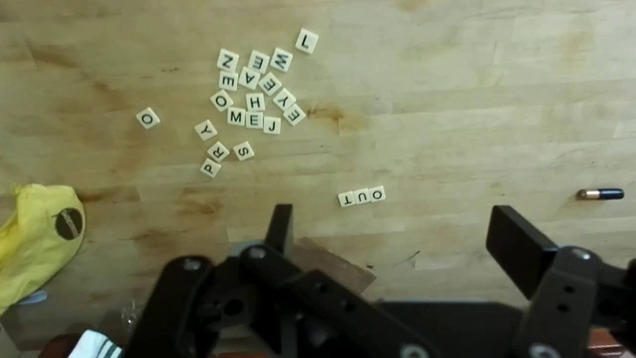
Question: How far is it from the point at (247, 189) over to the letter tiles near (256, 102)? Measure in centimeters.
Answer: 11.1

Question: the depth at the point at (409, 219)? Measure in centimeters.
Answer: 47.3

Question: What's the spatial distance between the point at (569, 234) and the point at (132, 314)? Measure in centimeters.
Answer: 62.9

Question: Along the viewing direction, how far away is the letter tiles near (256, 102)? Measure in centimeters.
Answer: 39.1

